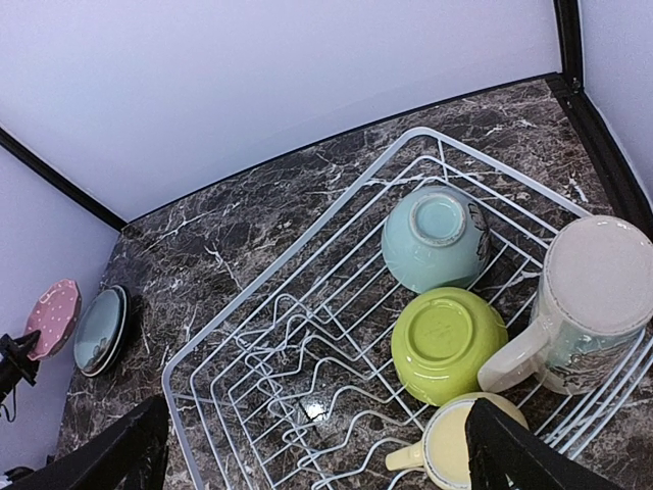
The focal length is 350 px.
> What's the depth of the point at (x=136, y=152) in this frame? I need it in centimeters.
72.2
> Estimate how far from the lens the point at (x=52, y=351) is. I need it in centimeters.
52.2
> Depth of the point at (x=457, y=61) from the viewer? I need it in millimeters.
472
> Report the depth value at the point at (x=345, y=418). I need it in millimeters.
345
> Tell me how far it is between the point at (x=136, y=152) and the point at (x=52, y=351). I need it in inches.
18.7
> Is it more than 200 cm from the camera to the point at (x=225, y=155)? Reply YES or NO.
NO
